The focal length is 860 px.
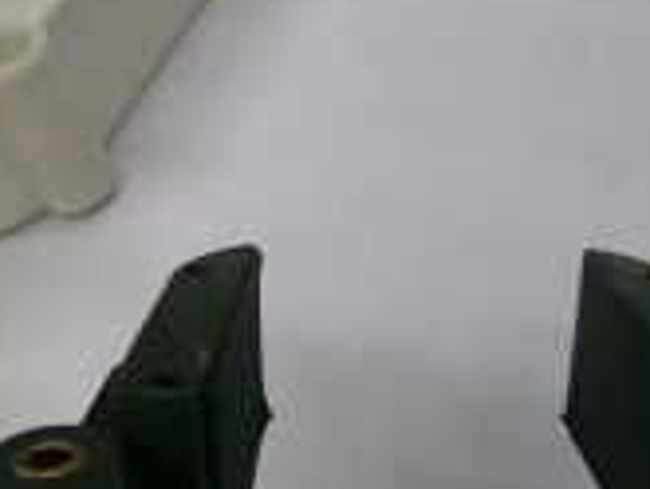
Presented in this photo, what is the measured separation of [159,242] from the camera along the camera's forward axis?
0.167 meters

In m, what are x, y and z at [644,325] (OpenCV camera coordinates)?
(0.031, 0.008, 0.083)

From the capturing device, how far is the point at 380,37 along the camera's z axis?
19.8 cm

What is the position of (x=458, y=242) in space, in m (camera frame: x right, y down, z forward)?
(0.024, 0.000, 0.153)

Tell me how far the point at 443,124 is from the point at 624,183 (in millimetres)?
39

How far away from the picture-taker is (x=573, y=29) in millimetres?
187

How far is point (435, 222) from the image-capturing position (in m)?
0.158

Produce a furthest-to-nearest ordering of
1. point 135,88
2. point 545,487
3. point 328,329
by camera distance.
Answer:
1. point 135,88
2. point 328,329
3. point 545,487

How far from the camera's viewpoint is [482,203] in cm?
15.8

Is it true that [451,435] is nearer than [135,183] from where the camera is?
Yes

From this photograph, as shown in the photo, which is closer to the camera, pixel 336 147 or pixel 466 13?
pixel 336 147

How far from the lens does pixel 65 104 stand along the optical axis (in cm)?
16.0

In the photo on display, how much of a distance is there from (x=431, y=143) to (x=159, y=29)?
0.071m

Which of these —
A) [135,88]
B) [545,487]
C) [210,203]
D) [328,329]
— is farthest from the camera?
[135,88]

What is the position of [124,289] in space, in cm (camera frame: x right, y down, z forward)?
(-3.7, 0.9, 16.1)

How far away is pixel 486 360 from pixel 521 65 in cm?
7.5

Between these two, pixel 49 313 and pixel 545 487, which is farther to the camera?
pixel 49 313

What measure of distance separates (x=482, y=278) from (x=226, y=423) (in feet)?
0.255

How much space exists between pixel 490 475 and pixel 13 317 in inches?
3.66

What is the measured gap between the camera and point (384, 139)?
0.175 metres

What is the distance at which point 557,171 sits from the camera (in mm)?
160

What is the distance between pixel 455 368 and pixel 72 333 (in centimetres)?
7.0

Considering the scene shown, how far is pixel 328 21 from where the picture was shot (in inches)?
8.07
